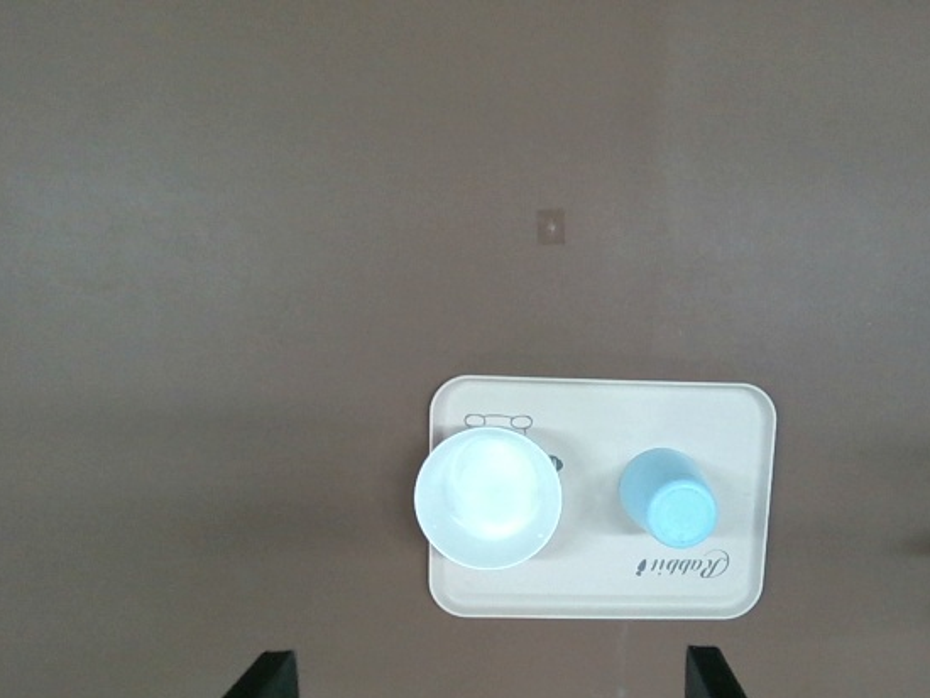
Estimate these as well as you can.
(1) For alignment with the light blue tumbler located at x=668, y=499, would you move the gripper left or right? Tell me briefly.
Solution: I'd say right.
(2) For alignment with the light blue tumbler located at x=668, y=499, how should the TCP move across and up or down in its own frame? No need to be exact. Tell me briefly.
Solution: Go 11 centimetres right and 4 centimetres down.
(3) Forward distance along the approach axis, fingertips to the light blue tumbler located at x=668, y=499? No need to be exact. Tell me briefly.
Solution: 34 centimetres along the approach axis.
